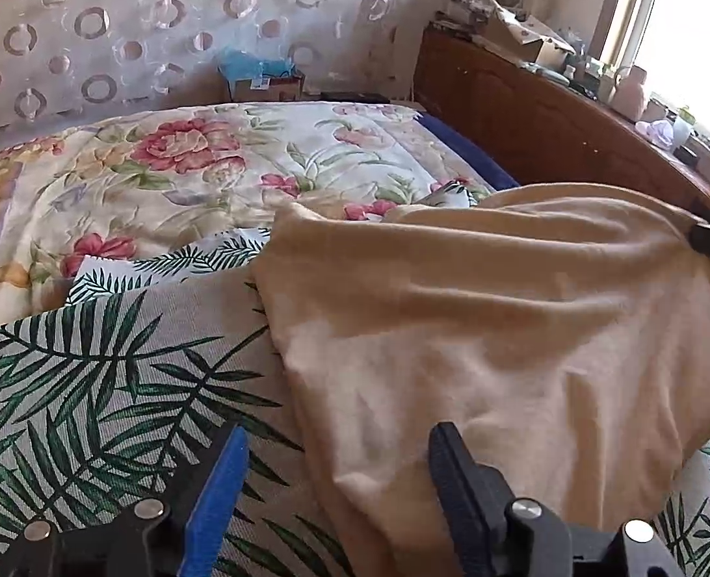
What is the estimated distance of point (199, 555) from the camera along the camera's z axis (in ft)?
0.206

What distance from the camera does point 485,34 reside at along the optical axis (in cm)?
150.1

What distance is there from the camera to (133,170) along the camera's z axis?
2.505ft

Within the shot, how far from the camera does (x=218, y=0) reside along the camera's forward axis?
51.79 inches

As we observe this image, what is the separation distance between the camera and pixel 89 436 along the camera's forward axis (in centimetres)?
12.3

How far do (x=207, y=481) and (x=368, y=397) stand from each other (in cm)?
7.6

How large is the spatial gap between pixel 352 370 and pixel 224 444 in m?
0.068

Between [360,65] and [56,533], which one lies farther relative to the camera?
[360,65]

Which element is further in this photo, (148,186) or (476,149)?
(476,149)

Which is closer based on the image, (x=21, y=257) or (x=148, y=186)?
(x=21, y=257)

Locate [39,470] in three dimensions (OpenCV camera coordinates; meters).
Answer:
(-0.120, 0.066, 0.106)

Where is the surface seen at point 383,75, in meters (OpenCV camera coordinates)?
(0.154, -1.109, 1.879)

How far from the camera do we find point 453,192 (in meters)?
0.613

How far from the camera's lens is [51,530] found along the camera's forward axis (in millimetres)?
53

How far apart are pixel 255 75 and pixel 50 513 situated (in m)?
1.726

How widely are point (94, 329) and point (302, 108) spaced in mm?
1142

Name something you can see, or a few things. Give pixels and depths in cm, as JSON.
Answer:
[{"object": "cream garment", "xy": [510, 340], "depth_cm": 16.1}, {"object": "palm-leaf blanket", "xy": [54, 392], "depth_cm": 13.1}]

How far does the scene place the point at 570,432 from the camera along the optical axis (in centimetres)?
12.8
